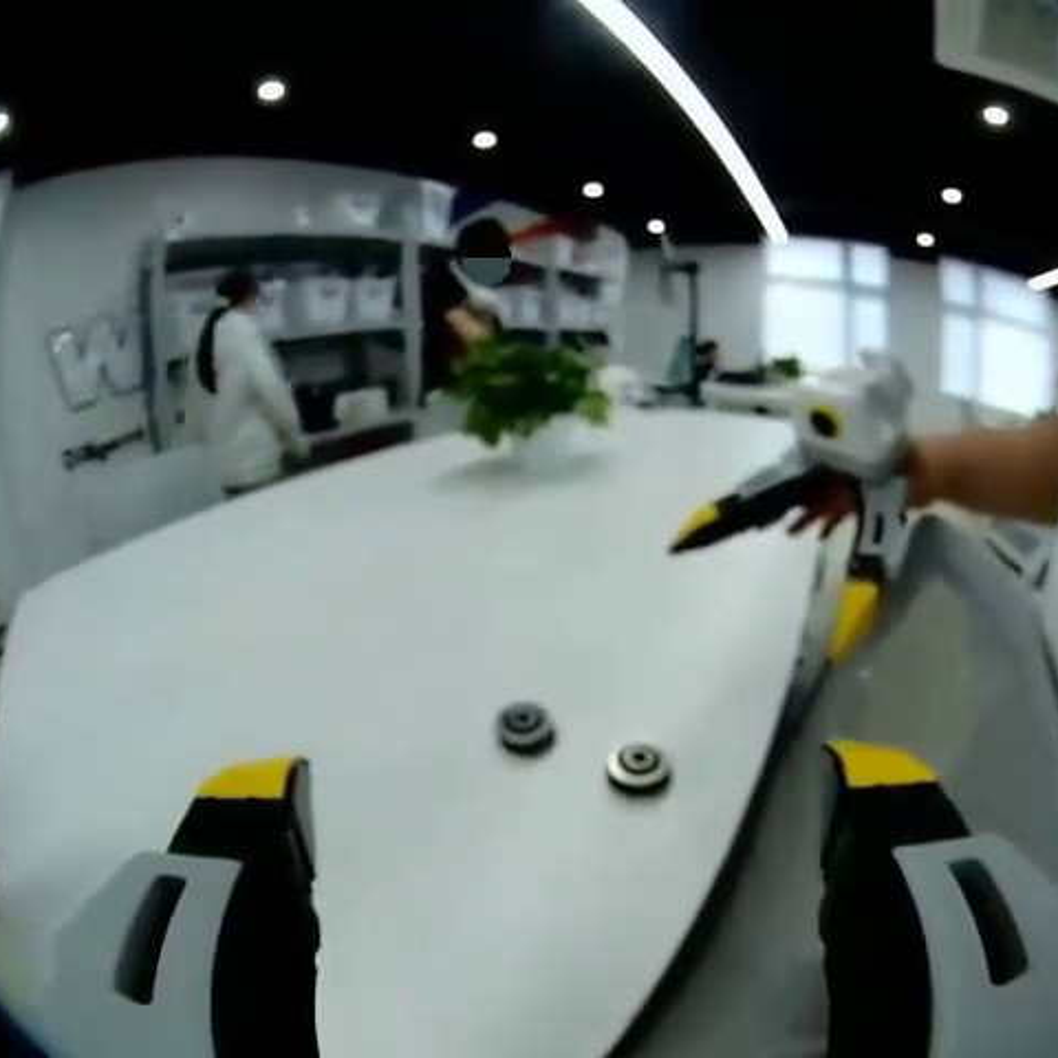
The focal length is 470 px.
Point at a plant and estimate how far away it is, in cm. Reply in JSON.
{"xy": [516, 386], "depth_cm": 88.0}
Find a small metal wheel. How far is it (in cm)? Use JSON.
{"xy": [638, 770], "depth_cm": 27.5}
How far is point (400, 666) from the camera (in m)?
0.405
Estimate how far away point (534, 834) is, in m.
0.249
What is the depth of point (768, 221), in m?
3.503
